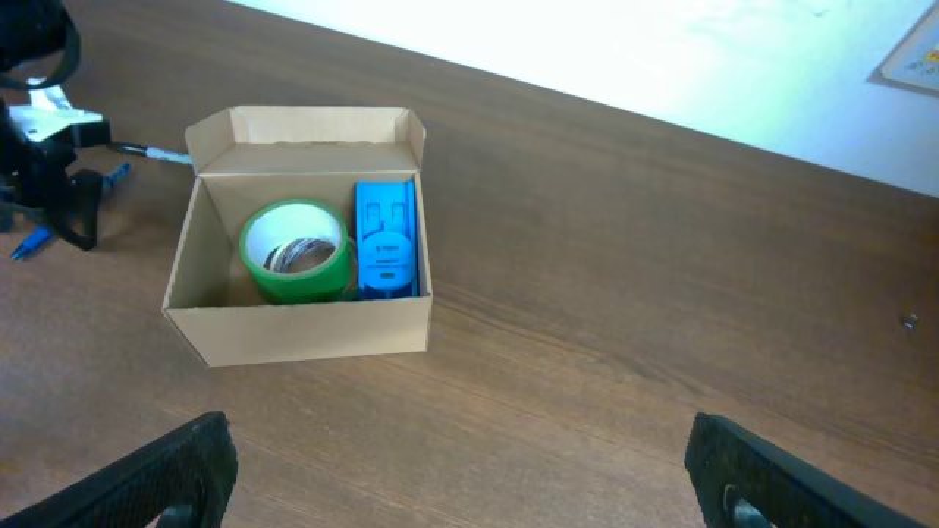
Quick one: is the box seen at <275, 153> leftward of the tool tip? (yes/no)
Yes.
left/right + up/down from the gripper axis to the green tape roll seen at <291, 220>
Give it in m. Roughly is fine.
Move the gripper 0.16 metres to the left and 0.08 metres down.
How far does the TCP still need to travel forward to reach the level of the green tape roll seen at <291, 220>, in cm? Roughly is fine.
34 centimetres along the approach axis.
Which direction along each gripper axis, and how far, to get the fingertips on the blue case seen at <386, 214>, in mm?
The hand-frame displacement from the fingertips to the blue case seen at <386, 214> is 74 millimetres to the left, 69 millimetres down and 339 millimetres forward.
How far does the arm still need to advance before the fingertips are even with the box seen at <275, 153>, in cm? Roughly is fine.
That'd be 39 centimetres.
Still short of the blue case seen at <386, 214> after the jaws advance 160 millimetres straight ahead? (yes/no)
Yes.
